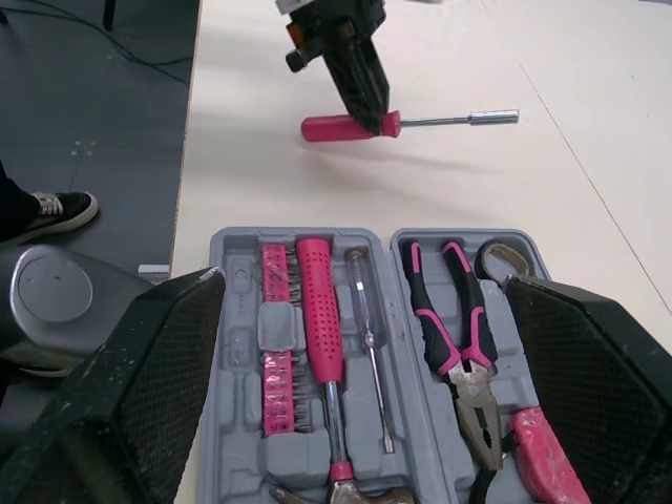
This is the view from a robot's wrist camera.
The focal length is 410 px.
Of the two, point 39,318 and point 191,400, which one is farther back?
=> Point 39,318.
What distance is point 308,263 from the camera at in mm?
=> 282 millimeters.
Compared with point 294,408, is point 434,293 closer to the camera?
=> No.
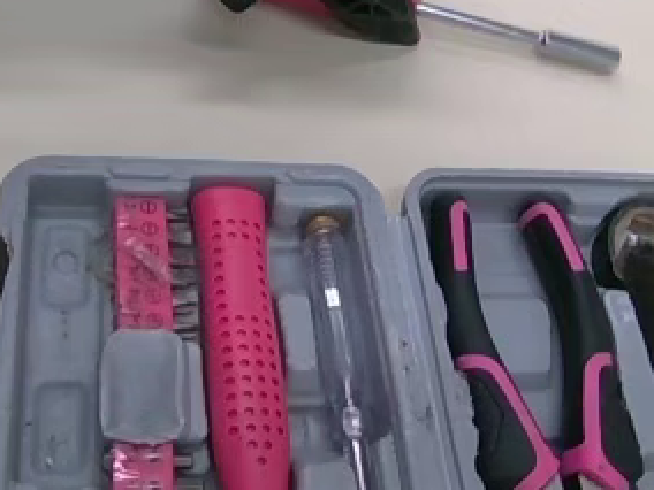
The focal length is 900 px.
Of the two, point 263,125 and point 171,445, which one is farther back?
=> Point 263,125.
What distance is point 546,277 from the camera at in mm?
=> 296 millimeters.
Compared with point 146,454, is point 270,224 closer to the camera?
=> No.
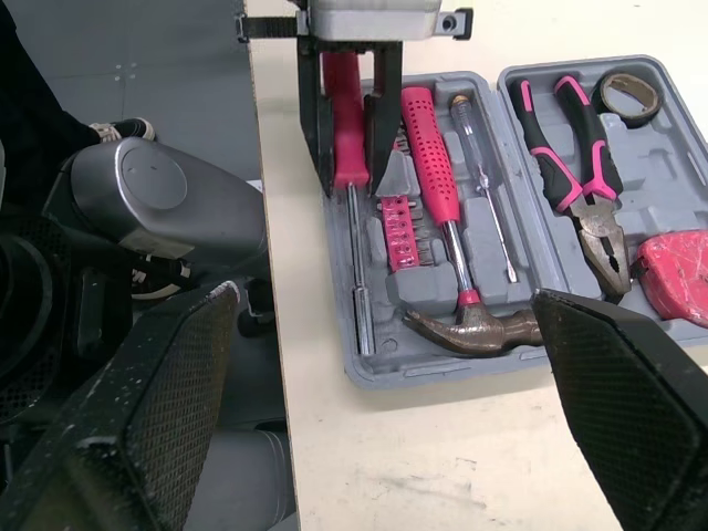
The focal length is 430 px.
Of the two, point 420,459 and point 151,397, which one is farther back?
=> Point 420,459.
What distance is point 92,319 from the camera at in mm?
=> 304 millimeters.
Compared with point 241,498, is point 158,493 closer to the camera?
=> Yes.
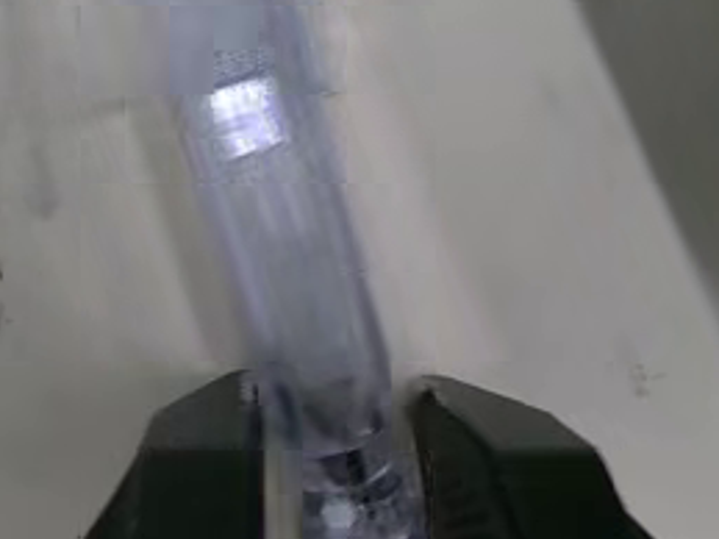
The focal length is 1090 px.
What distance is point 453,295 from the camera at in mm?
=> 98 millimeters.
